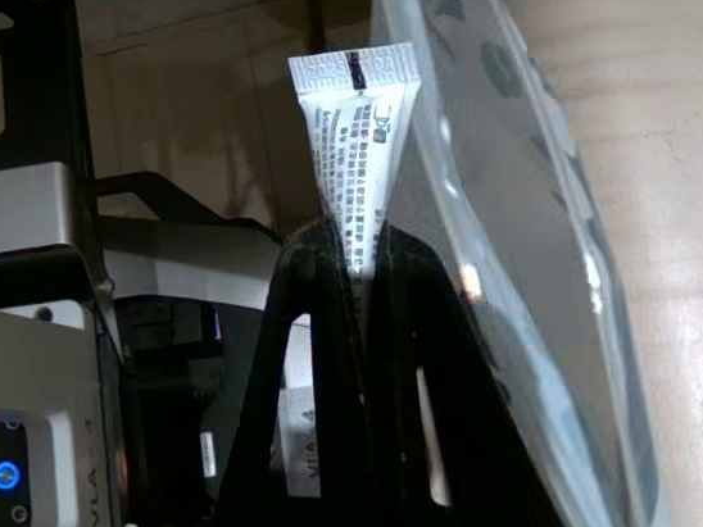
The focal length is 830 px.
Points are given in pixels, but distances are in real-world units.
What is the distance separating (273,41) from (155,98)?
18.5 centimetres

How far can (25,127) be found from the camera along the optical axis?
49.6cm

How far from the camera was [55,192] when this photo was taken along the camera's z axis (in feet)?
1.58

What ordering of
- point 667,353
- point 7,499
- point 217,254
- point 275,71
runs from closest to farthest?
point 667,353 → point 7,499 → point 217,254 → point 275,71

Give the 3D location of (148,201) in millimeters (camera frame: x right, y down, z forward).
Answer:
(-215, -66, 858)

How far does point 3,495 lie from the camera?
1.532ft

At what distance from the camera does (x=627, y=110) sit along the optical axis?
0.28 m

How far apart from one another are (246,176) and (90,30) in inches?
13.55

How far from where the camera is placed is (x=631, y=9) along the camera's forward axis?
286 mm

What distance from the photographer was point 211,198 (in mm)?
1114

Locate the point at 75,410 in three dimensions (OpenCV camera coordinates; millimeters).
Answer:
(-149, 79, 434)

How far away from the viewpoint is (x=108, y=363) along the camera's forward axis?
1.641 ft

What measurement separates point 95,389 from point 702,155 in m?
0.34

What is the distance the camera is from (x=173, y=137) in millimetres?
1143

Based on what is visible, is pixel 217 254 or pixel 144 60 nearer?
pixel 217 254

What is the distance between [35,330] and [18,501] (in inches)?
5.20

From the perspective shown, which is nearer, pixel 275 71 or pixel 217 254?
pixel 217 254

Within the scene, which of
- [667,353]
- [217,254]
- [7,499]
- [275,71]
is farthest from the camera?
[275,71]

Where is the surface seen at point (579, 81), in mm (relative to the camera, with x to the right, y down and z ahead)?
(76, -62, 287)

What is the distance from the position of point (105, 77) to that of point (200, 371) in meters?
0.55

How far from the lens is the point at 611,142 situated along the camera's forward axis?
28.0 centimetres

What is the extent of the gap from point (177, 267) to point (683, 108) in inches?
24.17
